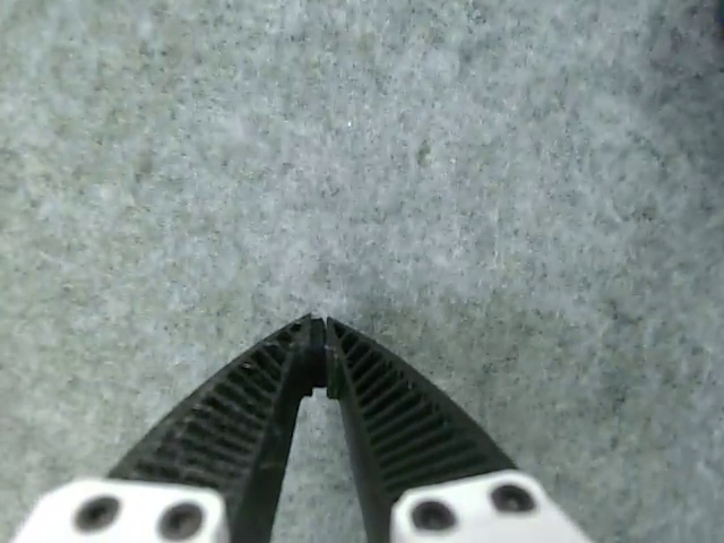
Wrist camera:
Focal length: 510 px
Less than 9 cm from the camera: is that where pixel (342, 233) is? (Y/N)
N

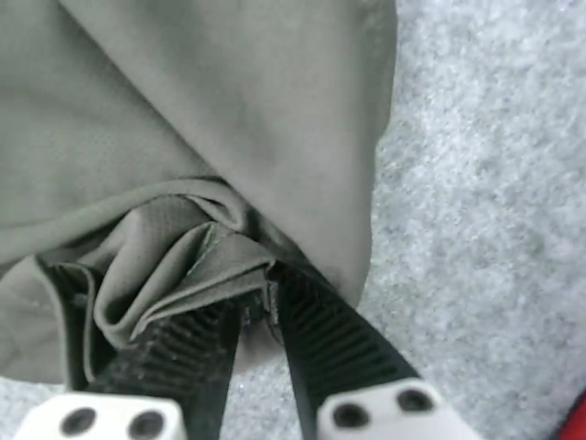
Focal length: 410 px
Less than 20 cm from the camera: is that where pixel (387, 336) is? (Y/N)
Y

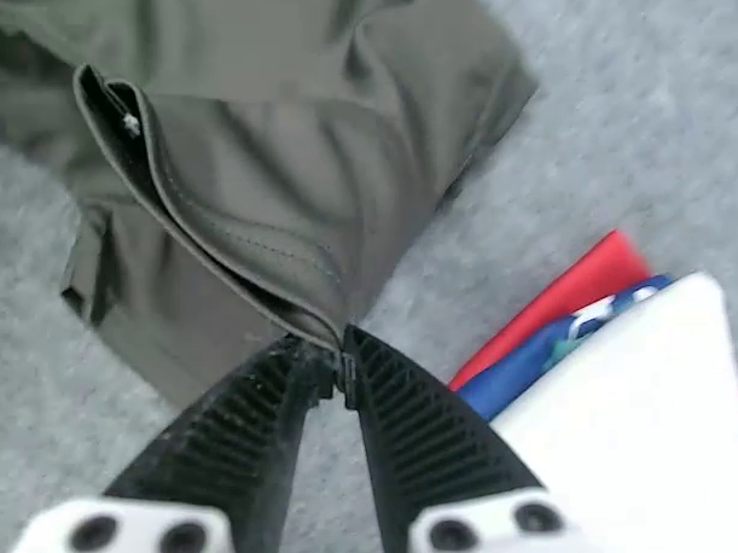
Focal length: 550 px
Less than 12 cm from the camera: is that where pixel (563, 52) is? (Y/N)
N

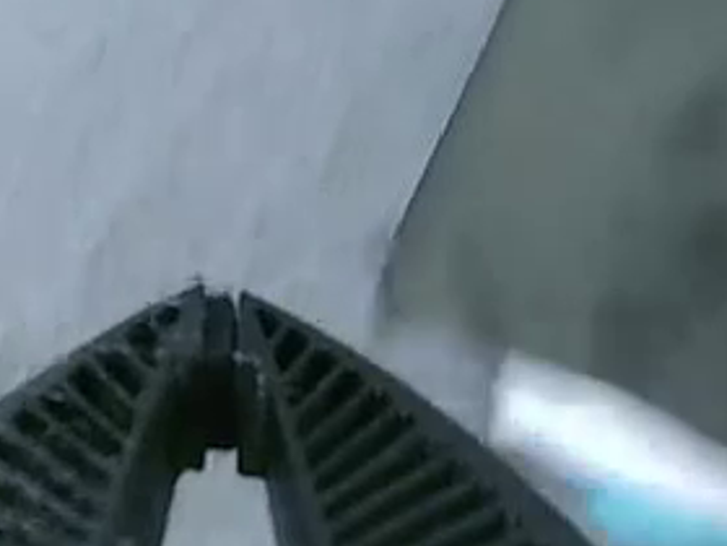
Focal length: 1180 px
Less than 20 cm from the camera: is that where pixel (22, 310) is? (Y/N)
N

